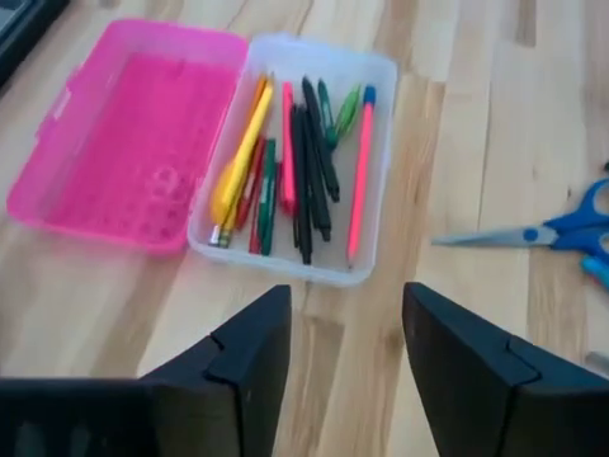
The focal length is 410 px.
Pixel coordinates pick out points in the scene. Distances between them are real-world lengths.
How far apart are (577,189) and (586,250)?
0.06 metres

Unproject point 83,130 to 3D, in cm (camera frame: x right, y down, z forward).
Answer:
(-19.0, -8.4, 35.5)

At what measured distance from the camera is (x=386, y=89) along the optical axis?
0.38m

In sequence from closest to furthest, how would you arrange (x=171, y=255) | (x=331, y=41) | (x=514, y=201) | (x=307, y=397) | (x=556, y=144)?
(x=307, y=397) < (x=171, y=255) < (x=514, y=201) < (x=556, y=144) < (x=331, y=41)

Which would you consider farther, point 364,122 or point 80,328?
point 364,122

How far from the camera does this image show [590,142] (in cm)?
37.7

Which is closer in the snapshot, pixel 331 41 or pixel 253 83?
pixel 253 83

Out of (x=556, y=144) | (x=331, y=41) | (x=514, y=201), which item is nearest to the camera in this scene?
(x=514, y=201)

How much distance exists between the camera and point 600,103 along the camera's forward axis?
39.9 cm

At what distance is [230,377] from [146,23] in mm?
407

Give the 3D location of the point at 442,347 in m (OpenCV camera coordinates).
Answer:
(0.027, 0.023, 0.079)

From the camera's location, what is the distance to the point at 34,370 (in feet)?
0.91

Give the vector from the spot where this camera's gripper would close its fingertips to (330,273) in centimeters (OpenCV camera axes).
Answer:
(0.5, 1.0, 16.8)

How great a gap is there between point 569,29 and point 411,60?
19.2 cm

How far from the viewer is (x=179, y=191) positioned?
0.34 m

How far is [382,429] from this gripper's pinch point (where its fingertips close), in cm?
19.8

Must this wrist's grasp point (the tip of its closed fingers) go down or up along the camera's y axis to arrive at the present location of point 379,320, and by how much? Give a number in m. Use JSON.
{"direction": "down", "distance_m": 0.047}

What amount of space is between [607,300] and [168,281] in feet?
1.10

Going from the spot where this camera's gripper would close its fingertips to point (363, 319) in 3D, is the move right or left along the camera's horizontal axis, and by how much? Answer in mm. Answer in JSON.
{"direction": "right", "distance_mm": 31}

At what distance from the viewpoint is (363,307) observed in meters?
0.30

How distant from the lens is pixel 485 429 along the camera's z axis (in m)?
0.06

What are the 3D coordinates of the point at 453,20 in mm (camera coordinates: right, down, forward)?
(163, -226, 445)

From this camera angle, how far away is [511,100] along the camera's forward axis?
0.40 metres

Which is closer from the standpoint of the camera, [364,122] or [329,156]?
[329,156]

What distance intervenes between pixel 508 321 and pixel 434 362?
0.25 meters

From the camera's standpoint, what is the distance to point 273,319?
8.2cm

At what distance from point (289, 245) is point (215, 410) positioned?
0.27m
